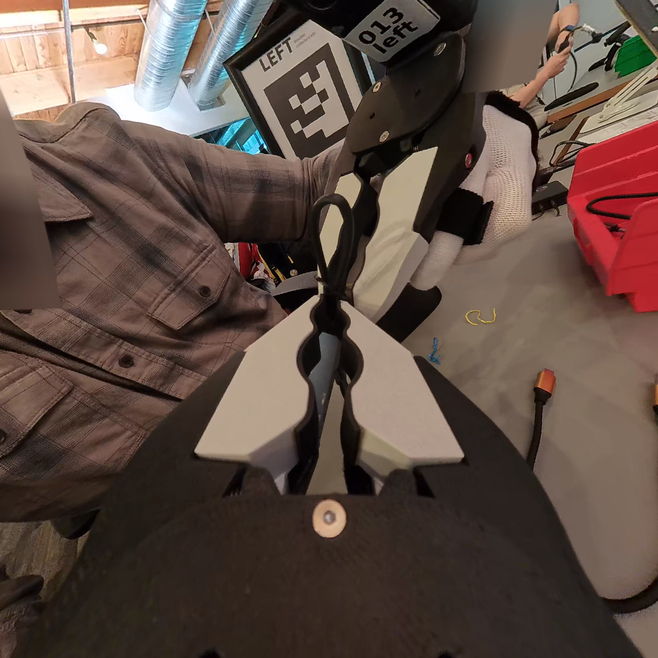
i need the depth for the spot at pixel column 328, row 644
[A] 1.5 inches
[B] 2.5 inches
A
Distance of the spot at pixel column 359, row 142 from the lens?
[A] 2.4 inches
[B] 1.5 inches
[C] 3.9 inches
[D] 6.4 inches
D
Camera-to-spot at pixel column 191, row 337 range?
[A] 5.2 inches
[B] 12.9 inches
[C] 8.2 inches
B
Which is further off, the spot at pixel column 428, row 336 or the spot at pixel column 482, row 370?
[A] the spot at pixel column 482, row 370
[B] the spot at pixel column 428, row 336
B
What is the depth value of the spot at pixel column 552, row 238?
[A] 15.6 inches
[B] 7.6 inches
A
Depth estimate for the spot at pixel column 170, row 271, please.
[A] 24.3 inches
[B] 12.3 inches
B
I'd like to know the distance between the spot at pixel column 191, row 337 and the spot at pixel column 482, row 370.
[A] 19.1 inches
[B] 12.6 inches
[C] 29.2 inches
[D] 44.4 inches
B
